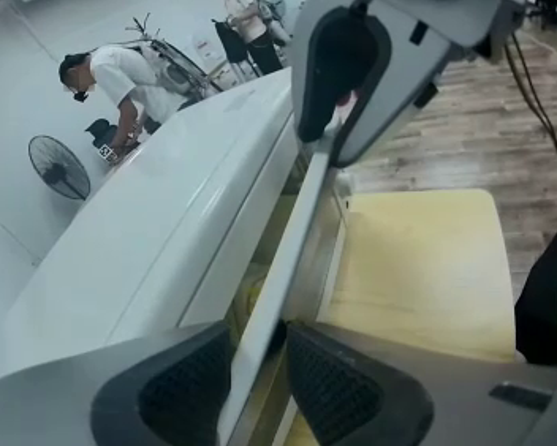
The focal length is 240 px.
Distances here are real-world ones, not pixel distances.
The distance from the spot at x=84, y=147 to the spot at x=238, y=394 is 311.2 cm.
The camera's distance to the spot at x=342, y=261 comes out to 38.7 cm.
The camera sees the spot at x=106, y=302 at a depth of 11.4 cm.
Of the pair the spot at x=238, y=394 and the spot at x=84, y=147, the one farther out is the spot at x=84, y=147.
